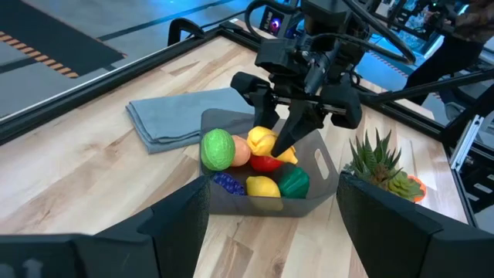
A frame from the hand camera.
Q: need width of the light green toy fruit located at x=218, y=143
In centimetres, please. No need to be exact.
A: 5 centimetres
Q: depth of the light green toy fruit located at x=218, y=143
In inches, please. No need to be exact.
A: 13 inches
